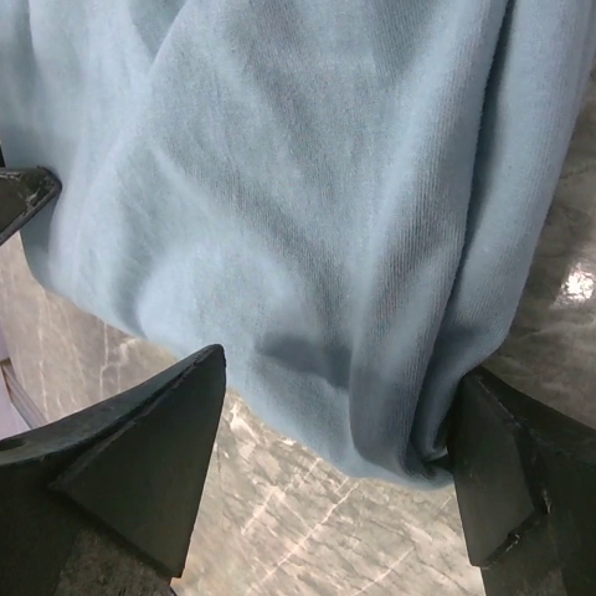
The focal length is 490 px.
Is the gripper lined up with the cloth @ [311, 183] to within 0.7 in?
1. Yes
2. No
2
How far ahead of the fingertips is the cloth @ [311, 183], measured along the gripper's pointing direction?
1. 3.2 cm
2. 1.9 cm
1
